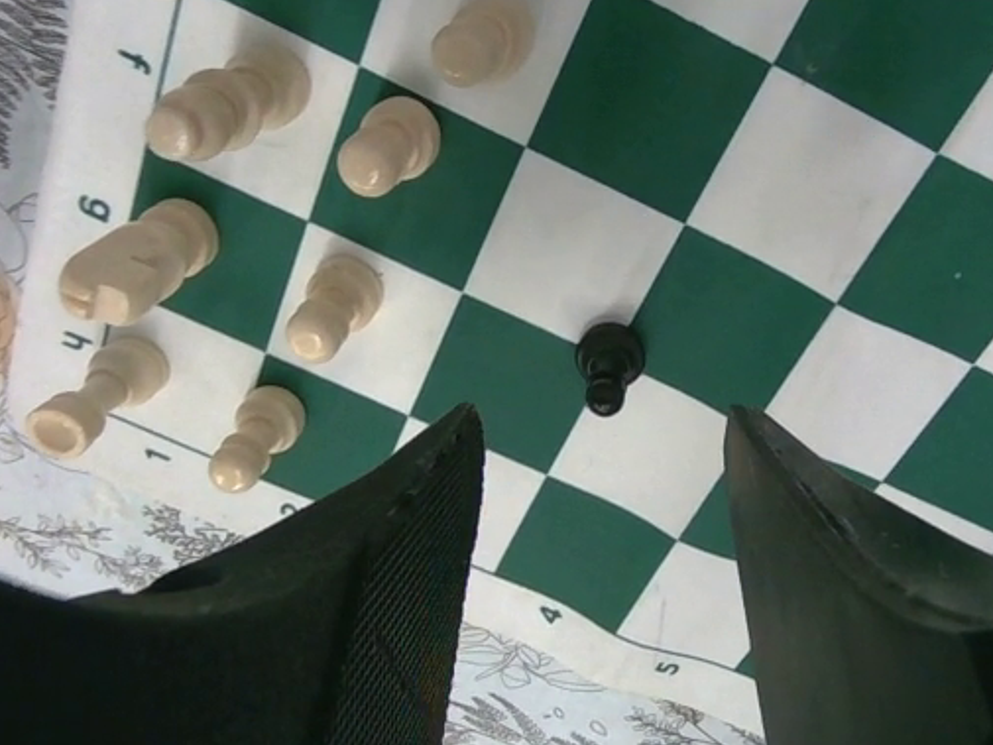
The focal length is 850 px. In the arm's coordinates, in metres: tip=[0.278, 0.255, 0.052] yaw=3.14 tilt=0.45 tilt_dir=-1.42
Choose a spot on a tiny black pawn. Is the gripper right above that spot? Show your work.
Tiny black pawn: at (610, 356)
Where the gripper would land: (621, 314)
Offset right in the image ≈ -0.002 m
Offset up in the image ≈ -0.007 m
Image right, in the arm's axes = (cos(yaw), sin(yaw)) = (cos(3.14), sin(3.14)) = (-1.000, 0.002)
Image up, in the arm's axes = (-sin(yaw), cos(yaw)) = (-0.002, -1.000)
Move = offset right × image right + offset up × image up = -0.002 × (-1.000, 0.002) + (-0.007) × (-0.002, -1.000) = (0.002, 0.007) m
Goal = tip + move = (0.278, 0.255) + (0.002, 0.007) = (0.280, 0.262) m
Length of the move = √(0.002² + 0.007²) = 0.007 m
Lined up (within 0.02 m)? 0.007 < 0.02, so yes
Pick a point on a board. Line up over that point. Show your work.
Board: at (952, 116)
Where the gripper would land: (621, 314)
Offset right in the image ≈ 0.066 m
Offset up in the image ≈ 0.044 m
Image right, in the arm's axes = (cos(yaw), sin(yaw)) = (cos(3.14), sin(3.14)) = (-1.000, 0.002)
Image up, in the arm's axes = (-sin(yaw), cos(yaw)) = (-0.002, -1.000)
Move = offset right × image right + offset up × image up = 0.066 × (-1.000, 0.002) + 0.044 × (-0.002, -1.000) = (-0.066, -0.044) m
Goal = tip + move = (0.278, 0.255) + (-0.066, -0.044) = (0.212, 0.211) m
Length of the move = √((-0.066)² + (-0.044)²) = 0.079 m
Lined up before moving (within 0.02 m)? 0.079 ≥ 0.02, so no
